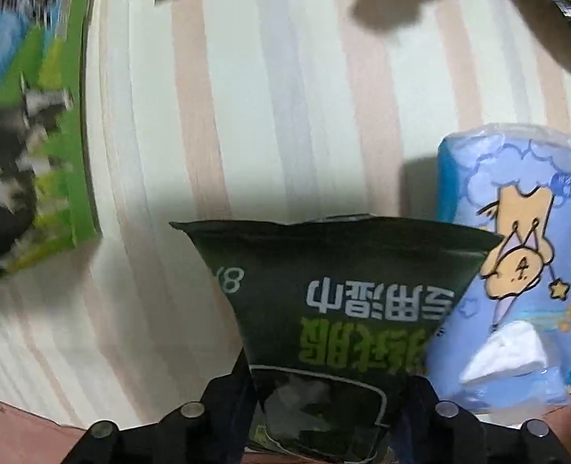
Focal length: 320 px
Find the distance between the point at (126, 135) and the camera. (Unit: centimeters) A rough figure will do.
Roughly 16 cm.

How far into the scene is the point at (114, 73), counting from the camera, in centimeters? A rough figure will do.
About 15 cm from the camera.

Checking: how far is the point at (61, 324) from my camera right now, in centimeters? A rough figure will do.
Depth: 20 cm.

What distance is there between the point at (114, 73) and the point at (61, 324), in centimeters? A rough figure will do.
19 cm

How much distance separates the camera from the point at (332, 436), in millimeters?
Roughly 78 mm from the viewpoint.

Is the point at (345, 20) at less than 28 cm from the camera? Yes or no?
Yes

